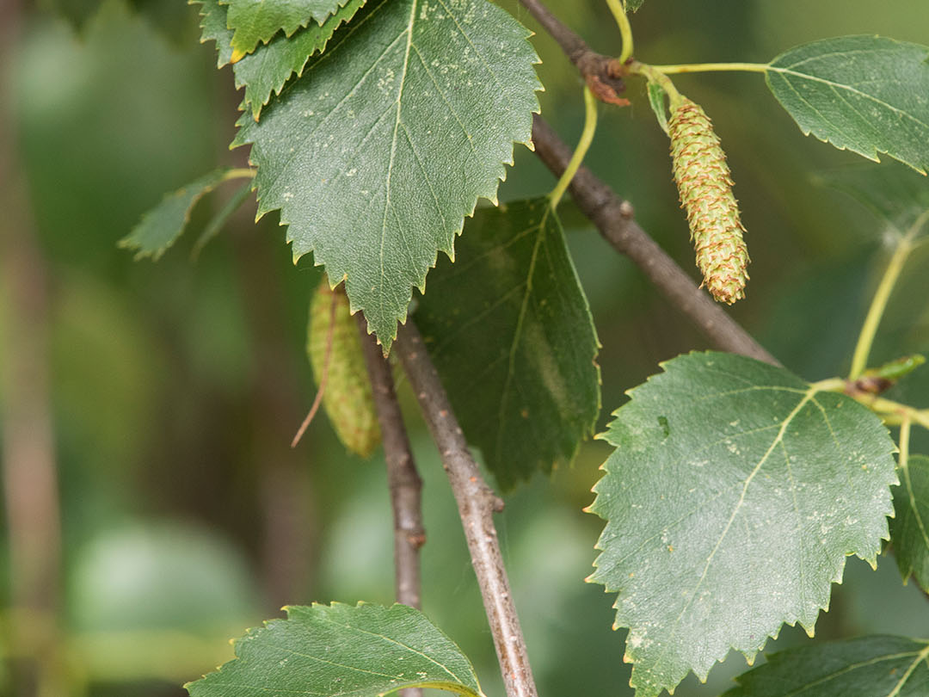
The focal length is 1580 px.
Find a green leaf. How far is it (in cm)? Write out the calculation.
Position in the image: (342, 655)
Edge pixels: (188, 685), (458, 650)
Apparent span = √((458 − 188)² + (685 − 650)²) = 272 px
Real span ≈ 2.8 cm
Distance = focal length × real span / apparent span = 1580 × 2.8 / 272 = 16.3 cm
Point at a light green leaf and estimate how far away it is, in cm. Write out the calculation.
Position in the image: (515, 340)
Edge pixels: (498, 208), (531, 474)
Apparent span = √((531 − 498)² + (474 − 208)²) = 268 px
Real span ≈ 3.1 cm
Distance = focal length × real span / apparent span = 1580 × 3.1 / 268 = 18.3 cm
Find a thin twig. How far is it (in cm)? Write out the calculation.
Position in the image: (396, 471)
Edge pixels: (359, 312), (419, 606)
Apparent span = √((419 − 359)² + (606 − 312)²) = 300 px
Real span ≈ 3.5 cm
Distance = focal length × real span / apparent span = 1580 × 3.5 / 300 = 18.4 cm
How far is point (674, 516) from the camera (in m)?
0.164
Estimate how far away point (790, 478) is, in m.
0.167
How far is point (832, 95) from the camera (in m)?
0.169
